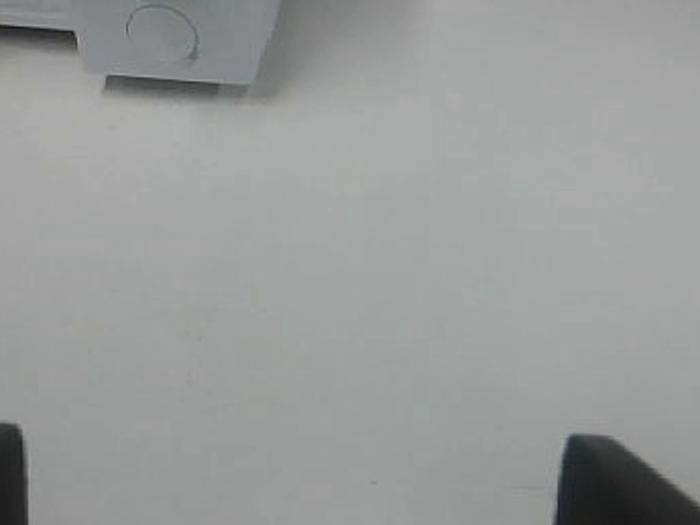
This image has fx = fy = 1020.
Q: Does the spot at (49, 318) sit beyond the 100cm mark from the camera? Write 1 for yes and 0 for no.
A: 0
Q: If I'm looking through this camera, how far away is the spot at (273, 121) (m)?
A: roughly 0.514m
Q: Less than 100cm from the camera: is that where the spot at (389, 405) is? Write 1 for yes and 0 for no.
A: 1
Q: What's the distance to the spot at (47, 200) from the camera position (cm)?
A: roughly 47.7cm
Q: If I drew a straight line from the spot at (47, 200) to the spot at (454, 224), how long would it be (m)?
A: roughly 0.192m
